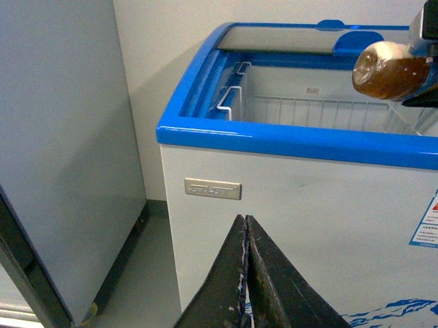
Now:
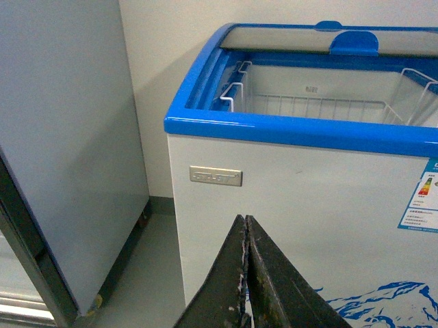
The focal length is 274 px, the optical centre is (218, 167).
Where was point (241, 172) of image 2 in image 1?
[240, 185]
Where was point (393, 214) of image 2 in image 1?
[404, 230]
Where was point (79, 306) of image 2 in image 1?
[72, 316]
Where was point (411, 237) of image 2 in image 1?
[423, 254]
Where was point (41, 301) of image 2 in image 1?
[32, 312]
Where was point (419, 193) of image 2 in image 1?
[434, 208]
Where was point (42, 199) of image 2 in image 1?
[32, 208]
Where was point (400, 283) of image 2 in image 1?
[410, 301]
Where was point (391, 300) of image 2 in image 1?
[400, 317]
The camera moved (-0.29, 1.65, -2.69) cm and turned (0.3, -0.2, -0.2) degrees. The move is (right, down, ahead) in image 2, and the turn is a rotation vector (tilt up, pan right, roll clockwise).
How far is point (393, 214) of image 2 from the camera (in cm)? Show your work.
Same point in image 1: (404, 230)
Lens distortion: small
Without the rotation = (404, 230) rotated by (-0.3, 0.2, 0.2) degrees = (405, 232)
Parallax in y = 232 - 214 = 18 px
Pixels from centre = 232 - 167 = 65 px
Depth = (focal length * move down - pixels from centre * move ahead) / parallax = (274 * 1.65 - 65 * (-2.69)) / 18 = (452.1 - (-174.85)) / 18 = 626.95 / 18 = 34.8 cm
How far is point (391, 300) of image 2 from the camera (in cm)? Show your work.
Same point in image 1: (400, 317)
Lens distortion: small
Without the rotation = (400, 317) rotated by (-0.3, 0.2, 0.2) degrees = (401, 320)
Parallax in y = 320 - 300 = 20 px
Pixels from centre = 320 - 167 = 153 px
Depth = (focal length * move down - pixels from centre * move ahead) / parallax = (274 * 1.65 - 153 * (-2.69)) / 20 = (452.1 - (-411.57)) / 20 = 863.67 / 20 = 43.2 cm
